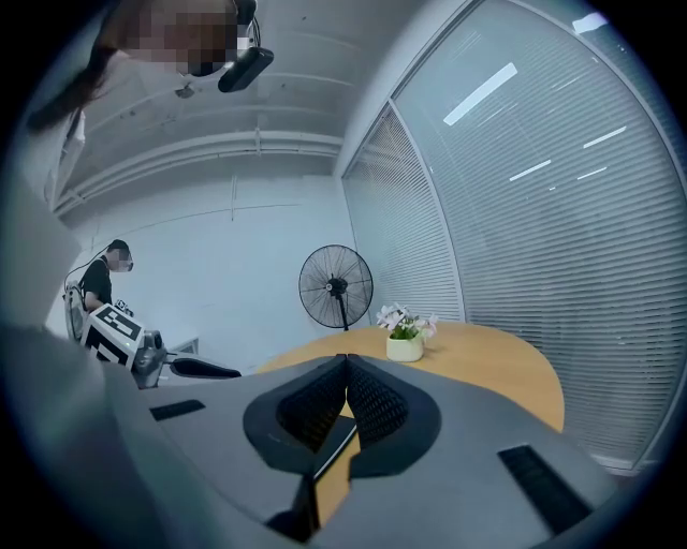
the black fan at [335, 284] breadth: 0.73 m.
